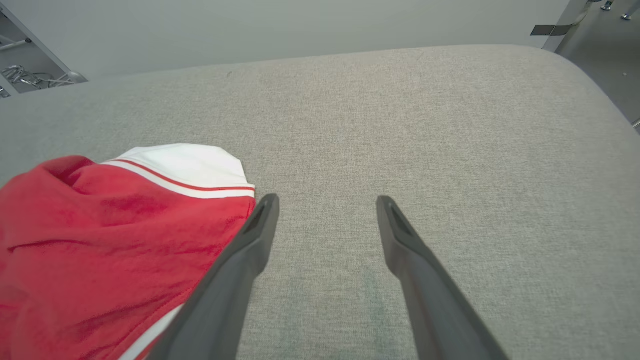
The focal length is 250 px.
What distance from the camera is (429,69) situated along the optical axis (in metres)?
0.297

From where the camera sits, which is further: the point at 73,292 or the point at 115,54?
the point at 115,54

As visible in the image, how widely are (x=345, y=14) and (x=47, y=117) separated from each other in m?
0.514

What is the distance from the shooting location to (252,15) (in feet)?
1.592

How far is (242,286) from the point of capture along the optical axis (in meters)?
0.071

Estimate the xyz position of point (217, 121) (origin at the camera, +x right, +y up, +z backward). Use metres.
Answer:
(-0.115, 0.065, -0.274)

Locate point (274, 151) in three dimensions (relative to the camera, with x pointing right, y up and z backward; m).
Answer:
(-0.044, 0.027, -0.240)

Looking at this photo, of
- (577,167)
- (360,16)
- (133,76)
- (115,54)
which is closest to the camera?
(577,167)

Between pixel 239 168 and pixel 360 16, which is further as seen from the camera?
pixel 360 16

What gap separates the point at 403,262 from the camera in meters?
0.080

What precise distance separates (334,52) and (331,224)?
0.459 metres

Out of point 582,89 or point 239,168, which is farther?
point 582,89

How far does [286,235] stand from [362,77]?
0.214m

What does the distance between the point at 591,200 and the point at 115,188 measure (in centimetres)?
35.7

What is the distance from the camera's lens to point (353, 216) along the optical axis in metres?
0.196

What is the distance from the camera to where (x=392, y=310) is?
0.527 ft

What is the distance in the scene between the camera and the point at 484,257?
0.564 feet

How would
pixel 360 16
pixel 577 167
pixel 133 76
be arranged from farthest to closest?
pixel 360 16, pixel 133 76, pixel 577 167

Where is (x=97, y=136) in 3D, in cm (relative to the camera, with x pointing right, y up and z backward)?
(-26.7, 5.1, -28.5)

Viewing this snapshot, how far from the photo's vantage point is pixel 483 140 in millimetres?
226

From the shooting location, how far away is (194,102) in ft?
0.988

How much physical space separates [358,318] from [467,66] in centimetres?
30.9

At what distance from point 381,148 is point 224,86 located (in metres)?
0.224
